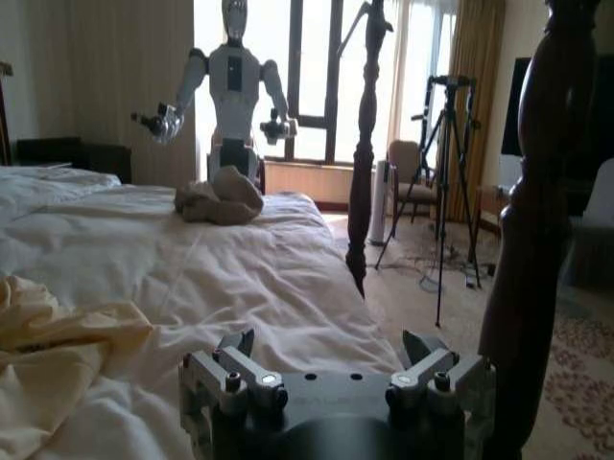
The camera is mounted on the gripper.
Question: Let me know the depth of the clothes at column 58, row 354.
Answer: 0.41m from the camera.

Question: Depth difference? the spot at pixel column 428, row 33 vs. the spot at pixel column 469, row 319.
Answer: Approximately 2.38m.

Question: Estimate, in the real 3D scene, the distance from the clothes at column 58, row 354 to the spot at pixel column 20, row 139.
Answer: 2.86m

Question: Compute the depth of the spot at pixel column 20, row 139 in camera coordinates.
Answer: 2.42m from the camera.

Question: The spot at pixel column 121, row 276 — depth?
Answer: 0.69m or so.

Question: The spot at pixel column 7, row 201 vs the spot at pixel column 75, row 159, which is nearer the lens?
Answer: Closer: the spot at pixel column 7, row 201

